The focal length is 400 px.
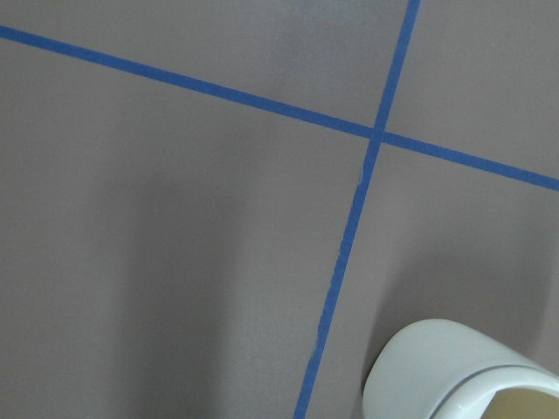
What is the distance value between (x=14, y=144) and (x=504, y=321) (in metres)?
0.46

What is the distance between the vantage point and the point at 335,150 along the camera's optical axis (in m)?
0.35

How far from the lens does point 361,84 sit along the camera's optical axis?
13.86 inches

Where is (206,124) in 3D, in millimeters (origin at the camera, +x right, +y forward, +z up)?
(-64, 349, 73)

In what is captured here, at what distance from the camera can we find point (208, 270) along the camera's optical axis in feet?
1.16

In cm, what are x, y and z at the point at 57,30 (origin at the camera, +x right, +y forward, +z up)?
(-19.2, 34.5, 15.3)

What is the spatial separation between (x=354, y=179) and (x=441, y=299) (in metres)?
0.13

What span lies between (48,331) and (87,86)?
214 millimetres

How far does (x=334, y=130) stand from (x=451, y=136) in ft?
0.34

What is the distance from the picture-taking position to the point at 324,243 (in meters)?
0.35

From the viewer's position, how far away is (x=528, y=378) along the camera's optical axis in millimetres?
242

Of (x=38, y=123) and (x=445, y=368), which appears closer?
(x=445, y=368)

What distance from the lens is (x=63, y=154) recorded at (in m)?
0.35

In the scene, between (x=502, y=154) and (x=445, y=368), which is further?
(x=502, y=154)

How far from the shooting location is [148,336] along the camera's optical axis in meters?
0.35

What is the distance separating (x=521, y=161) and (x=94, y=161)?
0.37 meters

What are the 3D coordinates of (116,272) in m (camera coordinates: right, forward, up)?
(-0.142, 0.350, -0.056)

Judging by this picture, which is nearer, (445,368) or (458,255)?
(445,368)

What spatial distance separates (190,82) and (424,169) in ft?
0.71

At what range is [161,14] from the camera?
34.7 cm

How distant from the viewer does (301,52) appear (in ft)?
1.15
